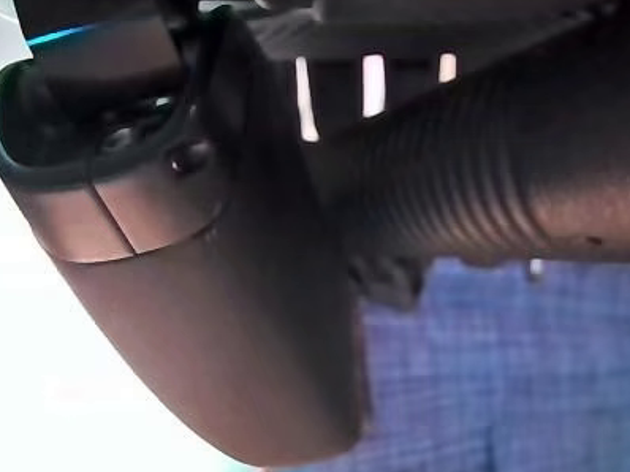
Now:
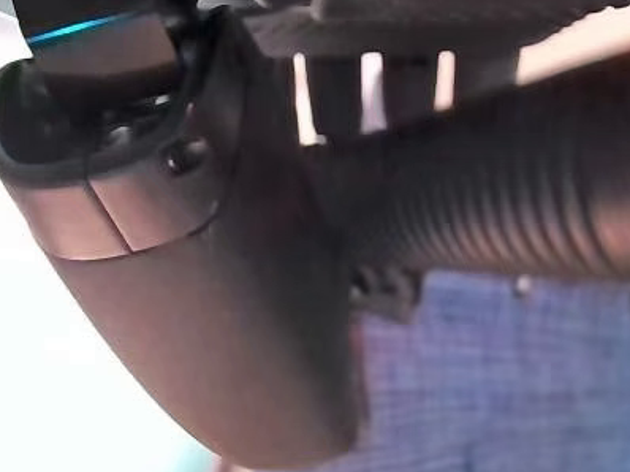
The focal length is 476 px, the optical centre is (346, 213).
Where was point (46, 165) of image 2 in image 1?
on the gripper
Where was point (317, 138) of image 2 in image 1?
hidden
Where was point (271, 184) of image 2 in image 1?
on the gripper
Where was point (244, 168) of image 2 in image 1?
on the gripper
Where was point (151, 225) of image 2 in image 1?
moved
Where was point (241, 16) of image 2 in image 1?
on the gripper
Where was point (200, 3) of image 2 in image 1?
on the gripper
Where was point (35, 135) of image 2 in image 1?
on the gripper
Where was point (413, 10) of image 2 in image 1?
on the gripper
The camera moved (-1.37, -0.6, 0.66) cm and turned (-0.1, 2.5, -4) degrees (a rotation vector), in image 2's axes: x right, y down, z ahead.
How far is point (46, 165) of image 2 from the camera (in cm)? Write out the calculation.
In image 1: it moves with the camera, so can't triangulate
Estimated depth ≈ 6.2 cm
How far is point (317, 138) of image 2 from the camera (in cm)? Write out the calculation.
In image 1: hidden, so can't triangulate
Estimated depth ≈ 10.8 cm
